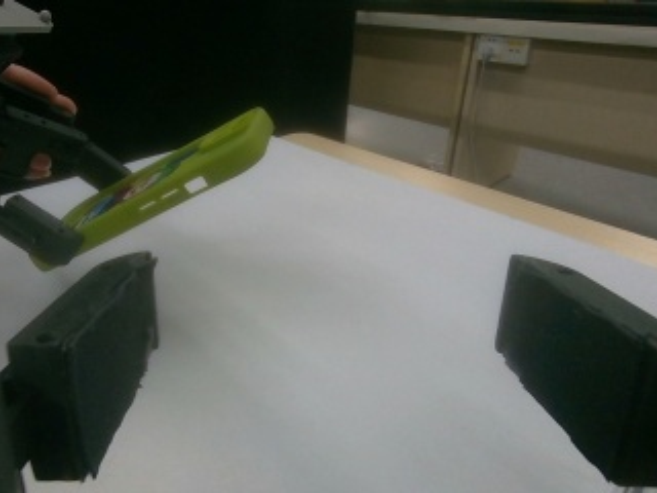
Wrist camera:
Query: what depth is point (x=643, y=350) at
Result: Around 7.0 cm.
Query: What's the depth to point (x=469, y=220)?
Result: Depth: 43.1 cm.
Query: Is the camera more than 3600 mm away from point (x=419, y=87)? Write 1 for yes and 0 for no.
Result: 0
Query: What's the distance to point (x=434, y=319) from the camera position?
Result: It's roughly 30.6 cm from the lens.
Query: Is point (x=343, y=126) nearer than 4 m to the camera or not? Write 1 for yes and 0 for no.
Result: 1
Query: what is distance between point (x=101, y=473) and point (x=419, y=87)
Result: About 182.5 cm.
